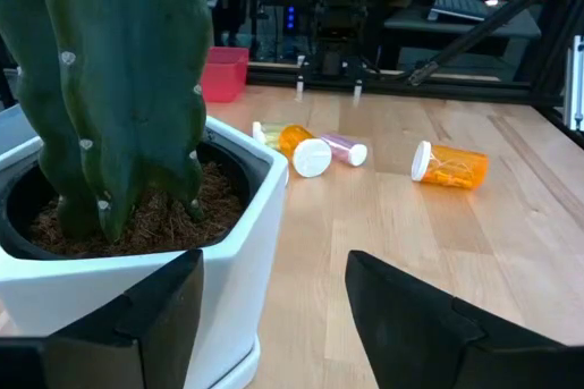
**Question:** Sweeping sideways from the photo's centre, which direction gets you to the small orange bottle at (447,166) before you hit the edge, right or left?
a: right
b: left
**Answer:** a

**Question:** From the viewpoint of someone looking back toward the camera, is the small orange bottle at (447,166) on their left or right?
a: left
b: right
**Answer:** a

